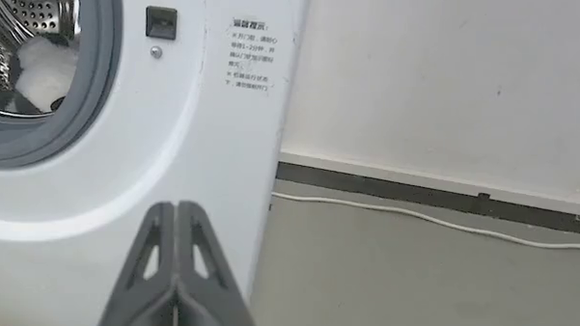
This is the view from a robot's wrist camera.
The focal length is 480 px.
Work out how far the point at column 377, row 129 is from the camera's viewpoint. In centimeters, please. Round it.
About 94 cm from the camera.

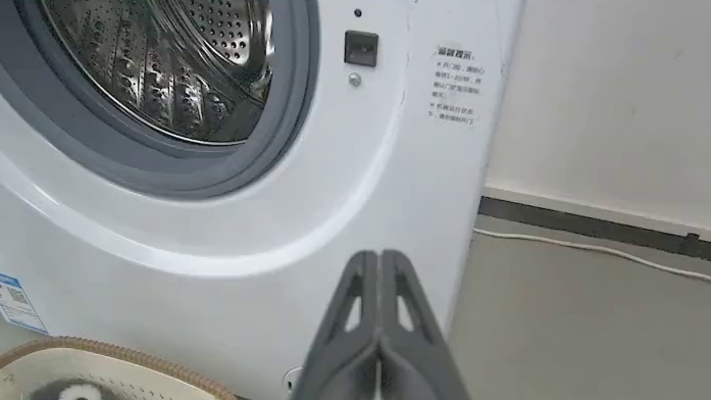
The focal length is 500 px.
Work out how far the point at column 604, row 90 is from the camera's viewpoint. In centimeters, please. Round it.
About 80 cm from the camera.

